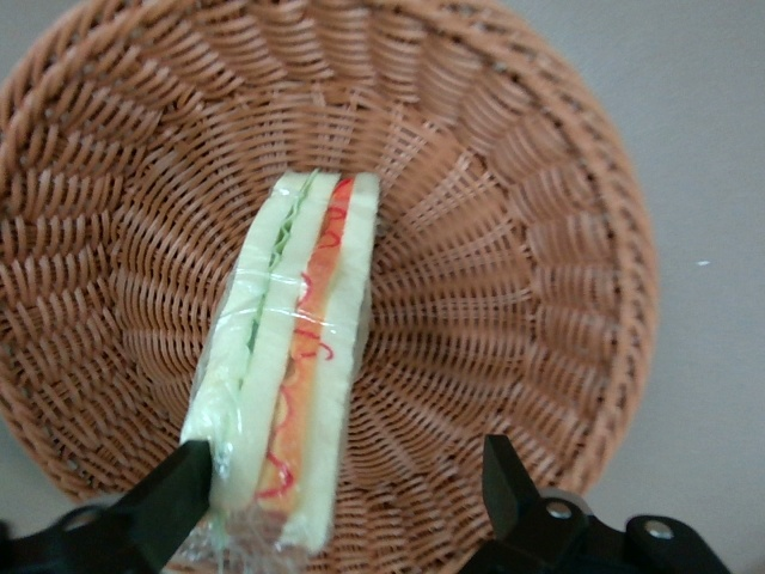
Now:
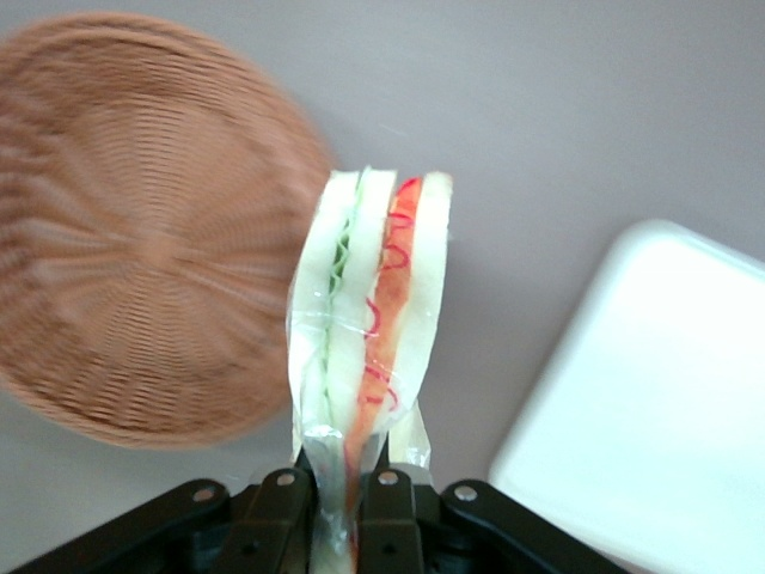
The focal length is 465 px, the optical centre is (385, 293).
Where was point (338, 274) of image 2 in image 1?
moved
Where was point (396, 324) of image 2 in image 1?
moved
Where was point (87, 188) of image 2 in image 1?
[235, 198]
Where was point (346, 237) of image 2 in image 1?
moved
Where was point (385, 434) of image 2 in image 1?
moved
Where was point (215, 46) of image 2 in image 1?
[571, 84]
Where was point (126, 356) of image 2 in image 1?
hidden
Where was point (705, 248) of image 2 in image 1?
out of view
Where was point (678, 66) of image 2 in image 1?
out of view
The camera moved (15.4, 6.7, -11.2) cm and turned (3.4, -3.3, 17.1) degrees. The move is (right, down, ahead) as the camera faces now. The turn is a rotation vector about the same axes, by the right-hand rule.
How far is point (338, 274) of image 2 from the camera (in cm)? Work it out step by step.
Match in image 1: it moved, so can't triangulate
Estimated depth ≈ 14.9 cm
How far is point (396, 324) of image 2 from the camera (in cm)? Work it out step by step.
Match in image 1: it moved, so can't triangulate
Estimated depth ≈ 14.4 cm
